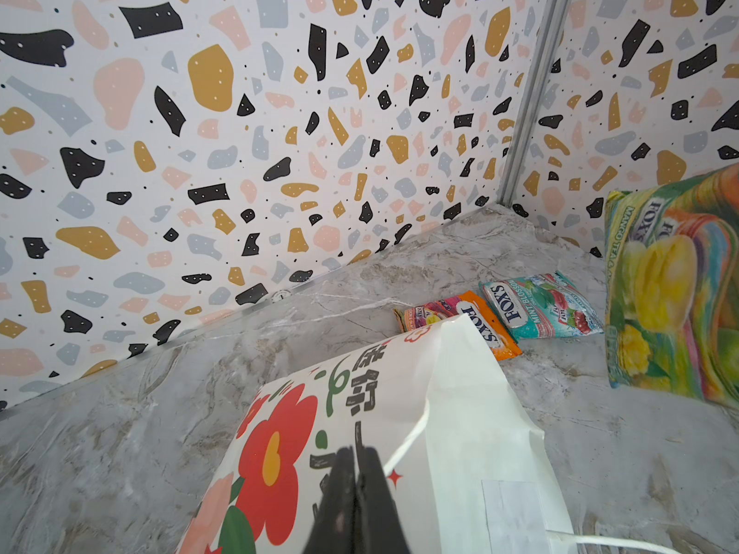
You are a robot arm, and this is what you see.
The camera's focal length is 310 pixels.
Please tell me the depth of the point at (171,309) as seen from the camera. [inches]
20.0
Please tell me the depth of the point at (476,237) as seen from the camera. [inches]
27.5
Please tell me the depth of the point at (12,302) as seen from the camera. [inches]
15.1
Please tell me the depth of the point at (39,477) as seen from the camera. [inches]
14.2
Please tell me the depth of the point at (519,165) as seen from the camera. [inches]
30.6
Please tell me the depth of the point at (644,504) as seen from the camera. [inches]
13.1
